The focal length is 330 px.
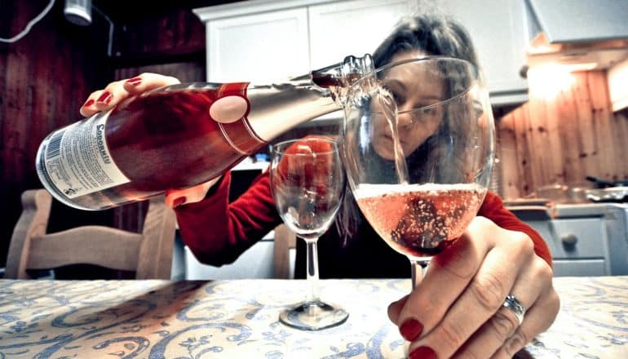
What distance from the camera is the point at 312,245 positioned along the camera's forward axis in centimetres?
37

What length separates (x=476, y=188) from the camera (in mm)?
211

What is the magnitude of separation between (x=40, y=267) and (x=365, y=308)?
27.3 inches

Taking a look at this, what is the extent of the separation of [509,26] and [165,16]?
85.4 inches

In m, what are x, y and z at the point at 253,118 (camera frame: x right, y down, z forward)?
(-0.08, -0.08, 0.41)

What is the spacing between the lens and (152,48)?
2.34 m

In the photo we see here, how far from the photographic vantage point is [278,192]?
1.24 feet

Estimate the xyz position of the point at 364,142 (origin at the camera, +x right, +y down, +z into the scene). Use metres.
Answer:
(0.03, -0.02, 0.21)

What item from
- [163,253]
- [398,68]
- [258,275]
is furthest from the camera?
[258,275]

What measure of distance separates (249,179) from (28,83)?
3.91 ft

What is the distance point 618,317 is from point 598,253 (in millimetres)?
1226

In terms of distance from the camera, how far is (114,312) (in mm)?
376

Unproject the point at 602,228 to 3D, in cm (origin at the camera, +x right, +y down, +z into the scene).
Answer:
(109, 19, 125)

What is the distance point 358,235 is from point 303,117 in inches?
18.5

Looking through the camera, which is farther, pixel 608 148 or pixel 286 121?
pixel 608 148

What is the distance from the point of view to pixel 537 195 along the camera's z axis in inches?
70.0

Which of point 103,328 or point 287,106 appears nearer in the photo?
point 103,328

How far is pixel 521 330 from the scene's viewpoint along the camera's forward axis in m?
0.25

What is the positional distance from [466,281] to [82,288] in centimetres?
55

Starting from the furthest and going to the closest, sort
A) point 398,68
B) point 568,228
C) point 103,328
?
point 568,228 → point 103,328 → point 398,68

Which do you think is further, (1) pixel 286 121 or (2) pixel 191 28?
(2) pixel 191 28

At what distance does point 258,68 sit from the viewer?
1878 mm

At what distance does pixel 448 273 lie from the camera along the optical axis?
0.21 metres
